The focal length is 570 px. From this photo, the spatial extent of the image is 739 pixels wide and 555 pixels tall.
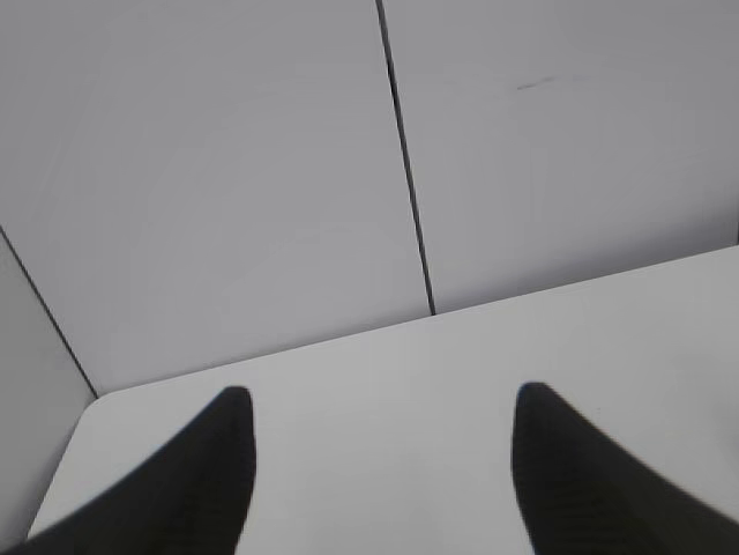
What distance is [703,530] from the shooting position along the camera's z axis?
0.070 metres

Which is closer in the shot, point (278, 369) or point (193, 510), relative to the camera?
point (193, 510)

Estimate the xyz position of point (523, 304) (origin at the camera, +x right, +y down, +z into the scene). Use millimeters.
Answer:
(161, 48, 594)

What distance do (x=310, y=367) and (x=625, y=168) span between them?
0.375 m

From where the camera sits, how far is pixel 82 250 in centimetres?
53.9

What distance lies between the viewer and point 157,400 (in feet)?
1.919

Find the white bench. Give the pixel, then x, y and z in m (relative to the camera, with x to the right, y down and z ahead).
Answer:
(381,487), at (0.009, 0.172, 0.431)

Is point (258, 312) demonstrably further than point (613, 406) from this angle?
Yes

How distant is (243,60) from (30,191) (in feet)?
0.730

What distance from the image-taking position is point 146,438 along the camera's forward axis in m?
0.536

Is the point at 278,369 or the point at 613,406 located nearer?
the point at 613,406

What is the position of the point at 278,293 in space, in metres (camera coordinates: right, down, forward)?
(-0.094, 0.036, 0.590)

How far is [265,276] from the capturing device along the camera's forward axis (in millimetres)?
578

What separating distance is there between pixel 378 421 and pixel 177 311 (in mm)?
241

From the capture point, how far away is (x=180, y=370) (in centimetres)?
62.2

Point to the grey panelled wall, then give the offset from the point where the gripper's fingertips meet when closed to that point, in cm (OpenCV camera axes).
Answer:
[231,175], offset (-12.9, -11.2, 40.1)

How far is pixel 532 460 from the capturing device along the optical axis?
10.5cm

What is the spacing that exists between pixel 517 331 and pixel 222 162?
0.323m

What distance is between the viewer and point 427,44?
1.595 feet
